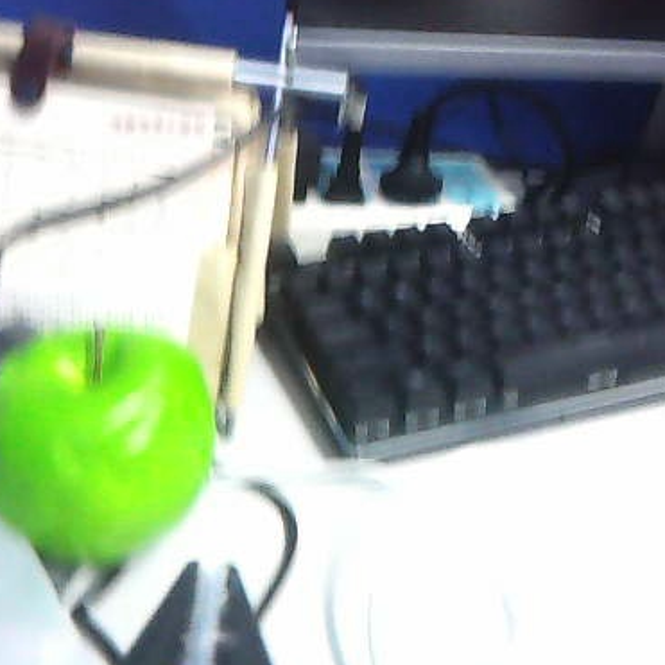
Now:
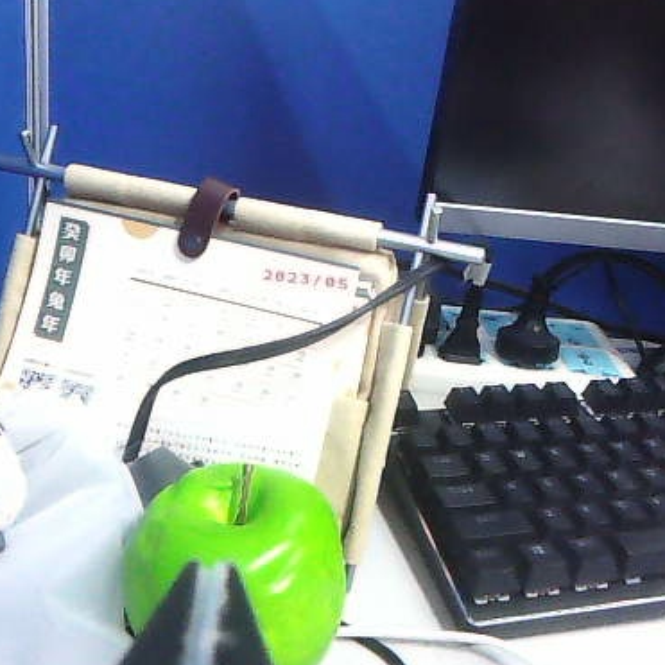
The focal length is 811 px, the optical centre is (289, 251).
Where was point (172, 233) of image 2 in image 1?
[4, 89]
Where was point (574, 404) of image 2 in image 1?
[455, 243]
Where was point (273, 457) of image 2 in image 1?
[141, 317]
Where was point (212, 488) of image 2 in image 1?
[65, 352]
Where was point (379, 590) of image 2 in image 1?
[262, 437]
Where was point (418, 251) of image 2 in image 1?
[277, 91]
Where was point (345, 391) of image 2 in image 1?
[212, 243]
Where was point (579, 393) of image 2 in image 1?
[461, 230]
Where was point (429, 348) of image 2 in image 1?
[310, 198]
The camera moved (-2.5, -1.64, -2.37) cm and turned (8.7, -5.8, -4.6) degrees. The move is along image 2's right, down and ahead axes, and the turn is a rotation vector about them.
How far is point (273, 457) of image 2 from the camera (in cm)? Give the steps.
In image 1: (141, 317)
Lens distortion: small
Without the rotation = (141, 317) rotated by (-8.7, 5.8, 4.6) degrees = (212, 433)
Disparity in x = 212 − 273 = -61 px
Pixels from centre = 212 − 289 = -77 px
Depth = (focal length × move right − pixels from centre × move ahead) ÷ disparity = (811 × (-2.5) − (-77) × (-2.37)) ÷ (-61) = (-2027.5 − 182.49) ÷ (-61) = -2209.99 ÷ (-61) = 36.2 cm
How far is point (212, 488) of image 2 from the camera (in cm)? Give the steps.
In image 1: (65, 352)
Lens distortion: small
Without the rotation = (65, 352) rotated by (-8.7, 5.8, 4.6) degrees = (134, 461)
Disparity in x = 134 − 212 = -78 px
Pixels from centre = 134 − 289 = -155 px
Depth = (focal length × move right − pixels from centre × move ahead) ÷ disparity = (811 × (-2.5) − (-155) × (-2.37)) ÷ (-78) = (-2027.5 − 367.35) ÷ (-78) = -2394.85 ÷ (-78) = 30.7 cm
